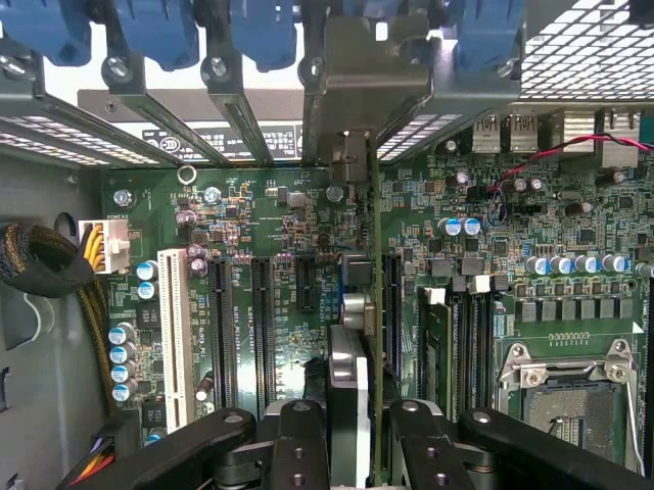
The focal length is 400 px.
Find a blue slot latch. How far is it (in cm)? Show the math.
Location: (265, 31)
Opposite edges: (232, 36), (295, 36)
Span in pixels = 295 - 232 = 63 px
Actual span ≈ 1.2 cm
Depth = focal length × actual span / span in pixels = 400 × 1.2 / 63 = 7.6 cm
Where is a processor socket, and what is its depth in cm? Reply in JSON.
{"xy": [561, 393], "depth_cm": 20.6}
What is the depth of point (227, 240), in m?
0.19
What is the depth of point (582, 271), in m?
0.20
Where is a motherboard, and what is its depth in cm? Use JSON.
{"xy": [276, 203], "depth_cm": 19.3}
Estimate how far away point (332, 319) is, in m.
0.20
